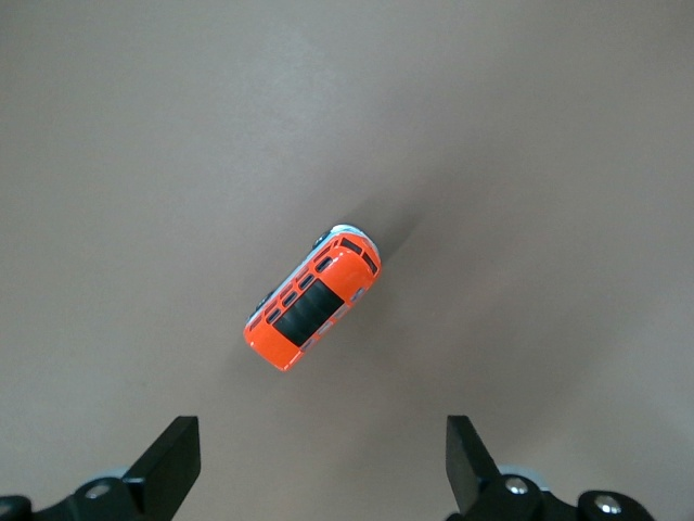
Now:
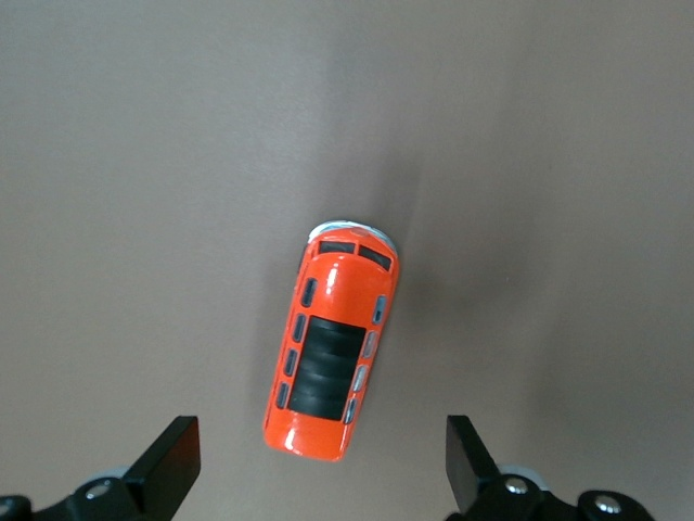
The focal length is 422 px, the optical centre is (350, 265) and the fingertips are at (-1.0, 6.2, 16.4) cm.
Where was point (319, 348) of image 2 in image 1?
[311, 299]
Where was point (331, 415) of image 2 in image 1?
[296, 341]
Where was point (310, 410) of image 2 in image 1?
[285, 332]
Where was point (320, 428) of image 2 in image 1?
[284, 346]
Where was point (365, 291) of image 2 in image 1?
[355, 280]
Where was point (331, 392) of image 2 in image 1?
[304, 327]
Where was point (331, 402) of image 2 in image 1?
[300, 333]
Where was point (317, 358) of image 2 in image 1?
[307, 304]
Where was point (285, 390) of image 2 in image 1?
[277, 313]
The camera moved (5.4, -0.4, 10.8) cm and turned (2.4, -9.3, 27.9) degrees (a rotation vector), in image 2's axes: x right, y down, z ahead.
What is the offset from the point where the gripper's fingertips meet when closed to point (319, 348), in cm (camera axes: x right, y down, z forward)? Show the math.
Match in image 1: (311, 299)
Lens distortion: small
Corrected for the turn = (311, 299) rotated by (-2.4, 9.3, -27.9) degrees = (402, 314)
Disparity in x = 402 − 319 = 83 px
Pixels from centre = 402 − 350 = 52 px
Depth = (focal length × move right − pixels from centre × move ahead) ÷ disparity = (422 × 5.4 − 52 × 10.8) ÷ 83 = (2278.8 − 561.6) ÷ 83 = 1717.2 ÷ 83 = 20.7 cm
Right of the camera = (x − centre x) × depth ÷ focal length = (319 − 350) × 20.7 ÷ 422 = -1.5 cm
Down from the camera = (y − centre y) × depth ÷ focal length = (348 − 265) × 20.7 ÷ 422 = 4.1 cm
Offset = (right, down, depth) − fingertips = (-1.5, 4.1, 20.7) − (-1.0, 6.2, 16.4) = (-0.5, -2.1, 4.3) cm
Would the fingertips close on that exact spot? no
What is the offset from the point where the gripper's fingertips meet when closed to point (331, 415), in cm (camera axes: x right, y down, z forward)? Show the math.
Match in image 1: (296, 341)
Lens distortion: small
Corrected for the turn = (296, 341) rotated by (-2.4, 9.3, -27.9) degrees = (408, 359)
Disparity in x = 408 − 331 = 77 px
Pixels from centre = 408 − 350 = 58 px
Depth = (focal length × move right − pixels from centre × move ahead) ÷ disparity = (422 × 5.4 − 58 × 10.8) ÷ 77 = (2278.8 − 626.4) ÷ 77 = 1652.4 ÷ 77 = 21.5 cm
Right of the camera = (x − centre x) × depth ÷ focal length = (331 − 350) × 21.5 ÷ 422 = -1.0 cm
Down from the camera = (y − centre y) × depth ÷ focal length = (415 − 265) × 21.5 ÷ 422 = 7.6 cm
Offset = (right, down, depth) − fingertips = (-1.0, 7.6, 21.5) − (-1.0, 6.2, 16.4) = (0.0, 1.4, 5.1) cm
Would the fingertips close on that exact spot? no
